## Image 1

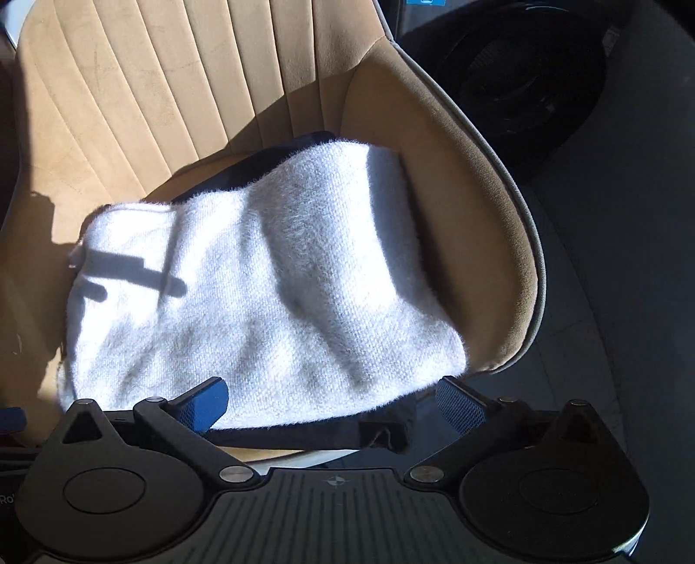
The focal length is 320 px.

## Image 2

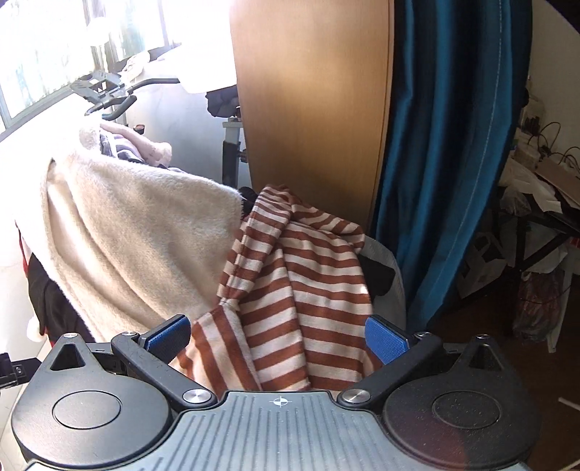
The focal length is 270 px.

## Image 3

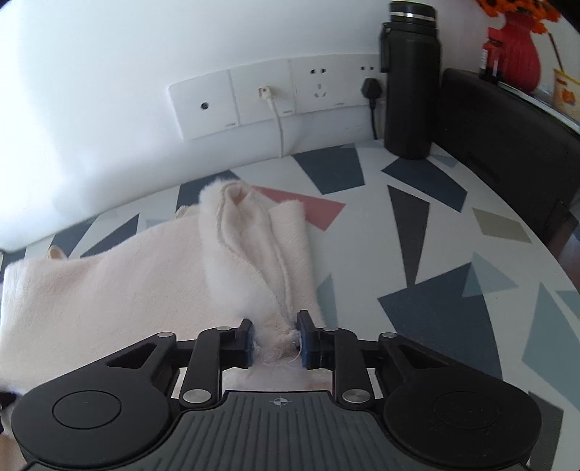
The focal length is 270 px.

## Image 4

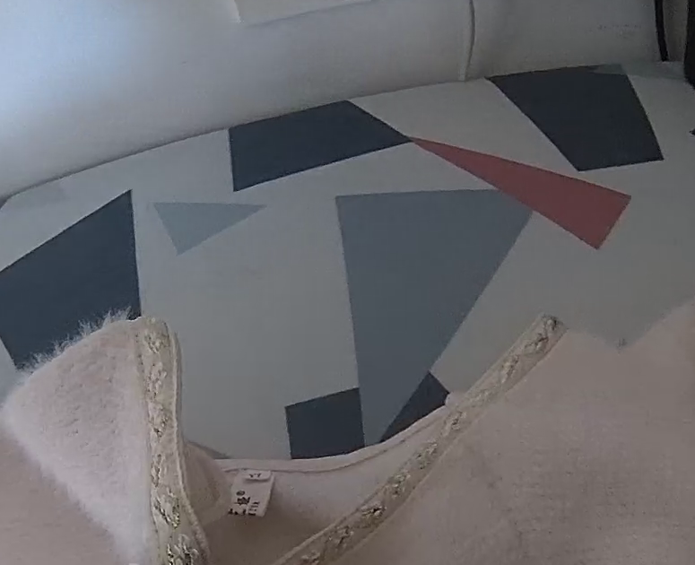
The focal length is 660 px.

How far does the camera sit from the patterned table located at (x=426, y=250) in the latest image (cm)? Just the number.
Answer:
31.5
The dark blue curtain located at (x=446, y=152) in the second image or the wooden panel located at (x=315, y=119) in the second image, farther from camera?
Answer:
wooden panel
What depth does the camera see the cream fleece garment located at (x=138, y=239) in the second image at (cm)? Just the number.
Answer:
29.3
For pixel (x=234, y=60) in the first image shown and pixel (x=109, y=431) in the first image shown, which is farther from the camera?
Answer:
pixel (x=234, y=60) in the first image shown
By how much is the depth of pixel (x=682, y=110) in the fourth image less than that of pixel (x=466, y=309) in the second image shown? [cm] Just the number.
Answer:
61.9
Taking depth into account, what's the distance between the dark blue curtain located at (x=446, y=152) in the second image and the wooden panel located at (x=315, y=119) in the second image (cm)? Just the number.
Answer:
26.7
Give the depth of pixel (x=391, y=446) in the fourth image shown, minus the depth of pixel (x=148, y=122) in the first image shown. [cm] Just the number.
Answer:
-7.9
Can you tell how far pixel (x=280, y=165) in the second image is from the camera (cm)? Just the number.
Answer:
58.7
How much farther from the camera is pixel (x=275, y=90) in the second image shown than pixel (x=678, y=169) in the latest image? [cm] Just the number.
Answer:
11.4
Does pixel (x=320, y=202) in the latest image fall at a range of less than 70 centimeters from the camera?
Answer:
yes
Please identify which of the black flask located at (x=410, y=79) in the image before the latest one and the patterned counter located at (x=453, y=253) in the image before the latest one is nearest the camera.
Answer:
patterned counter
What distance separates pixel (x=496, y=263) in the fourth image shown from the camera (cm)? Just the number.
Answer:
30.4
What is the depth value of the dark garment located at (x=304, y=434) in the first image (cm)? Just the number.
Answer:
25.5
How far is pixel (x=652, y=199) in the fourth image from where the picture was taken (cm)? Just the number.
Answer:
33.0
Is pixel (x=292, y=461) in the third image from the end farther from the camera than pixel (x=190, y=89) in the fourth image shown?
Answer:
no
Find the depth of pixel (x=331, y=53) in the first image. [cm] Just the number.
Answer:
24.4
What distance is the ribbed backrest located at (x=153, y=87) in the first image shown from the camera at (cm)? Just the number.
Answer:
25.2
